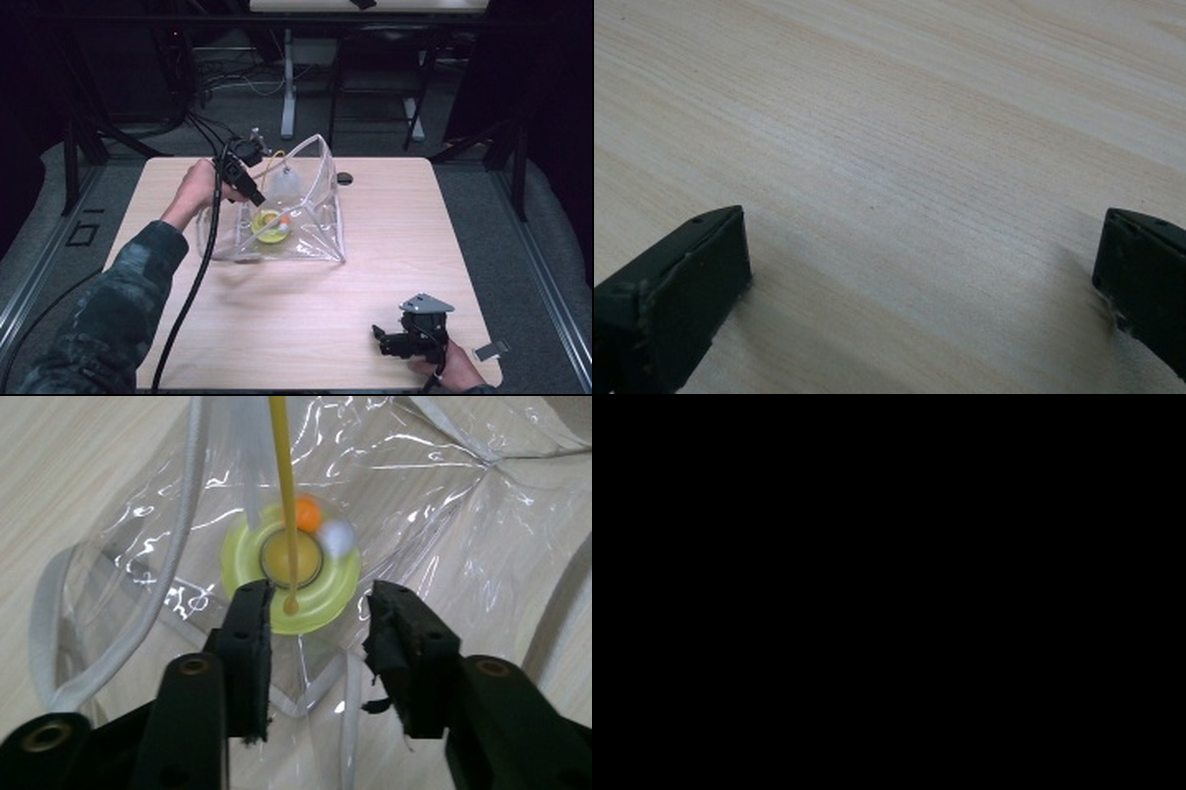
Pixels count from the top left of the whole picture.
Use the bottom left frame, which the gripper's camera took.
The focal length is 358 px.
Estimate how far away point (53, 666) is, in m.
0.11
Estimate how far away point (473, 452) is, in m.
0.27
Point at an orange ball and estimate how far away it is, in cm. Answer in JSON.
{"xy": [308, 514], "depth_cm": 21.8}
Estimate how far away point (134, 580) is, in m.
0.26
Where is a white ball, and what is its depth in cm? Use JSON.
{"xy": [339, 537], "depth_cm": 22.0}
